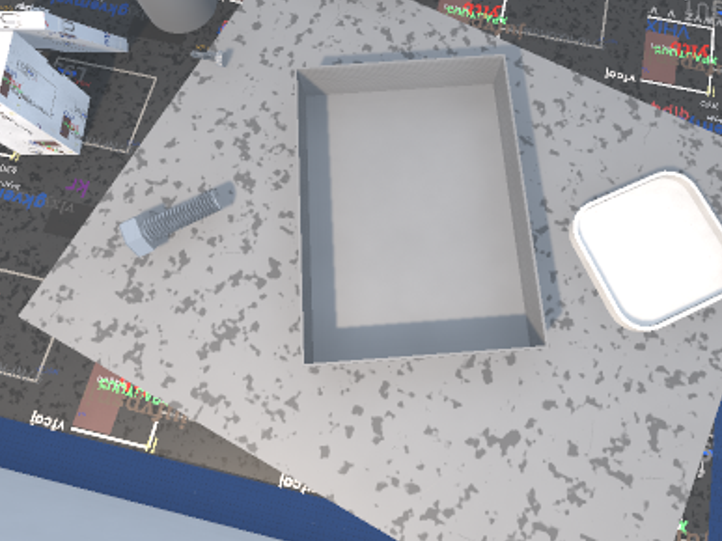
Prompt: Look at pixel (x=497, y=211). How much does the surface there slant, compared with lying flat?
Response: around 0°

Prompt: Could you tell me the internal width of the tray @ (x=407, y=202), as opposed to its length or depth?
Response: around 14.3 cm

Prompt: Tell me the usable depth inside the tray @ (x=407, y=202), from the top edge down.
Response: around 3.6 cm

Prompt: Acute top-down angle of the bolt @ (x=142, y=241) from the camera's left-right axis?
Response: around 26°

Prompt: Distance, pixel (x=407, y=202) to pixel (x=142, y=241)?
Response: around 18.0 cm

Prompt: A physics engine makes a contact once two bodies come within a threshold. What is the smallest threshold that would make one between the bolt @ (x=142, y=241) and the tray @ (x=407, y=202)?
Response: around 5.7 cm

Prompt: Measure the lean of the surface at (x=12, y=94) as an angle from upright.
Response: around 0°

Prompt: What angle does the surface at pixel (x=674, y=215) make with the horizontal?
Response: around 0°

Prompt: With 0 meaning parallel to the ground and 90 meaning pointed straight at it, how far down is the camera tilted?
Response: around 79°

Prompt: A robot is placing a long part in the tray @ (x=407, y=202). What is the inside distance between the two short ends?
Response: around 19.7 cm

